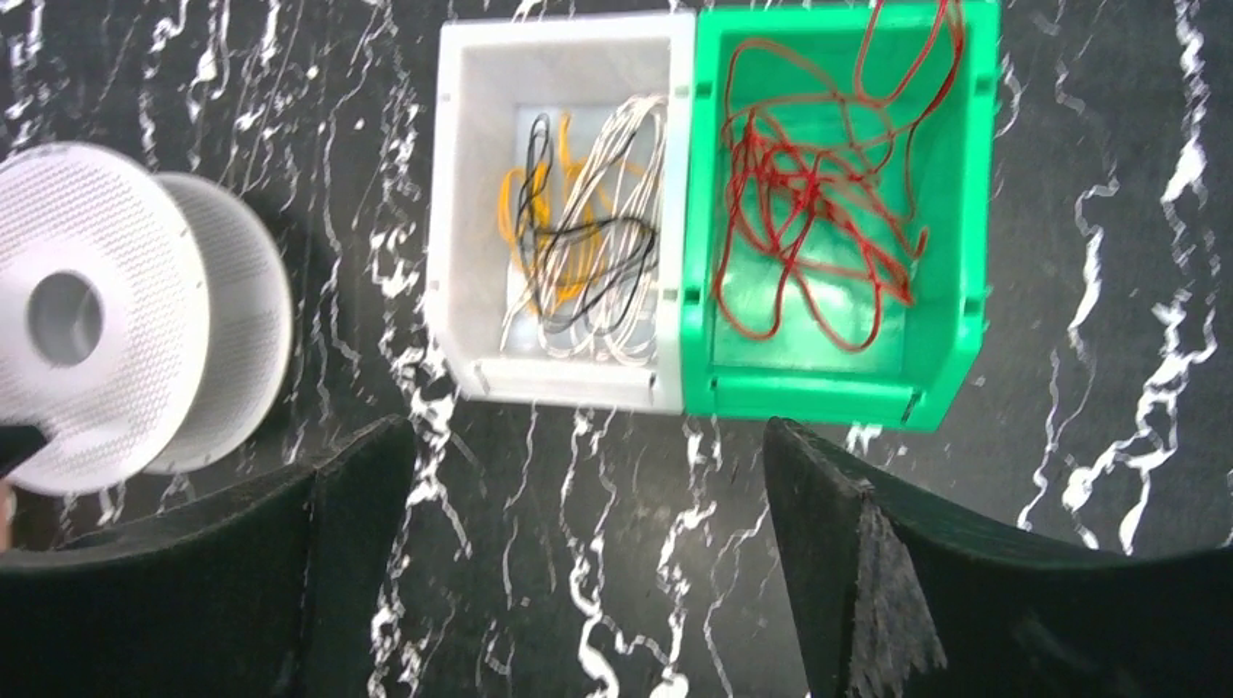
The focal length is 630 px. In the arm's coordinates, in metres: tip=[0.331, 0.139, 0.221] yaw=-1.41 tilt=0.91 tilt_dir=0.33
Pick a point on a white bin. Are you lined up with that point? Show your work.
White bin: at (524, 69)
Spot straight below the gripper: (673, 397)
Offset right in the picture ≈ -0.068 m
Offset up in the picture ≈ 0.161 m
Picture right, in the arm's axes = (cos(yaw), sin(yaw)) = (cos(-1.41), sin(-1.41)) = (0.160, -0.987)
Picture up, in the arm's axes = (-sin(yaw), cos(yaw)) = (0.987, 0.160)
Move = offset right · picture right + offset up · picture up = -0.068 · (0.160, -0.987) + 0.161 · (0.987, 0.160) = (0.148, 0.093) m
Goal = tip + move = (0.331, 0.139) + (0.148, 0.093) = (0.479, 0.232) m
Distance to move = √(0.148² + 0.093²) = 0.175 m
Lined up (within 0.02 m)? 0.175 ≥ 0.02, so no
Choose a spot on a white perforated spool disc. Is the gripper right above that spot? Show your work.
White perforated spool disc: at (105, 355)
Spot straight below the gripper: (673, 397)
Offset right in the picture ≈ -0.315 m
Offset up in the picture ≈ 0.025 m
Picture right, in the arm's axes = (cos(yaw), sin(yaw)) = (cos(-1.41), sin(-1.41)) = (0.160, -0.987)
Picture up, in the arm's axes = (-sin(yaw), cos(yaw)) = (0.987, 0.160)
Move = offset right · picture right + offset up · picture up = -0.315 · (0.160, -0.987) + 0.025 · (0.987, 0.160) = (-0.026, 0.315) m
Goal = tip + move = (0.331, 0.139) + (-0.026, 0.315) = (0.305, 0.454) m
Distance to move = √((-0.026)² + 0.315²) = 0.316 m
Lined up (within 0.02 m)? 0.316 ≥ 0.02, so no
